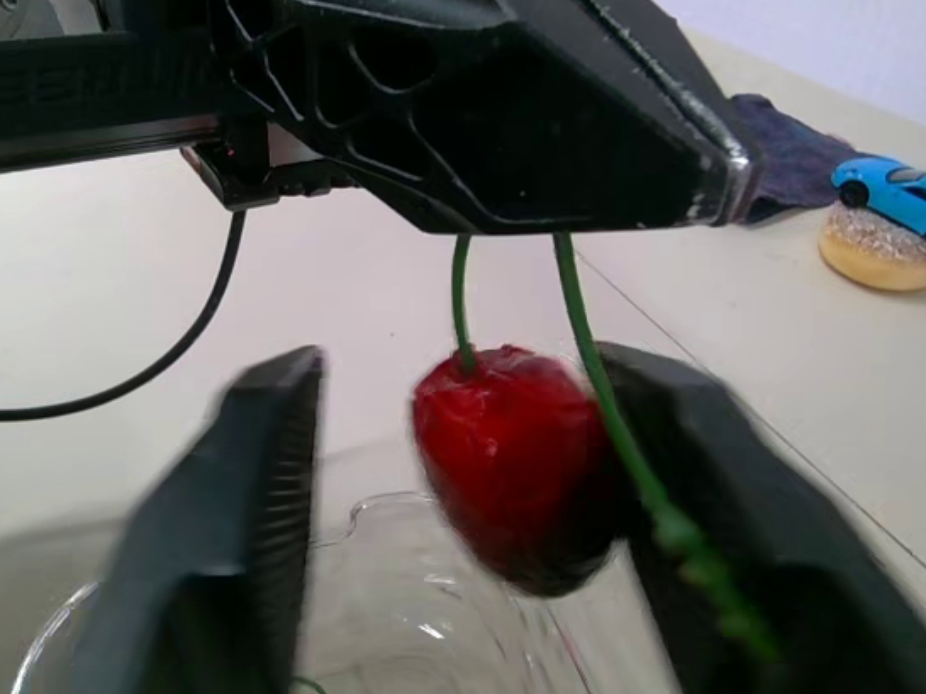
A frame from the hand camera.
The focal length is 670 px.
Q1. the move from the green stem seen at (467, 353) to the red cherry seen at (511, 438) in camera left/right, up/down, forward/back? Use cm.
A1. right by 0.4 cm; down by 0.9 cm; back by 1.0 cm

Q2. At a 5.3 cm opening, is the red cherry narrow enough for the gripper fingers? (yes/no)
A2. yes

